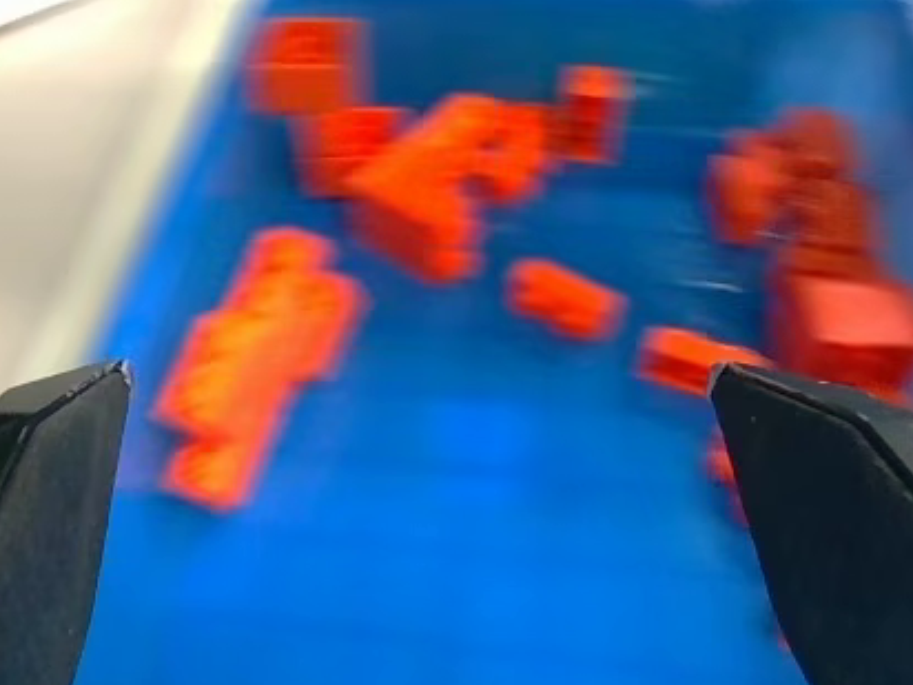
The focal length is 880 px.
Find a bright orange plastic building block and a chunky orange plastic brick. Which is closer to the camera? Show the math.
Bright orange plastic building block: at (546, 291), depth ≈ 27.6 cm
Chunky orange plastic brick: at (863, 333), depth ≈ 22.4 cm
Comparison: 22.4 < 27.6
Closer: chunky orange plastic brick
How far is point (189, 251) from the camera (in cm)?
24.6
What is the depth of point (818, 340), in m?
0.225
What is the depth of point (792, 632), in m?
0.086
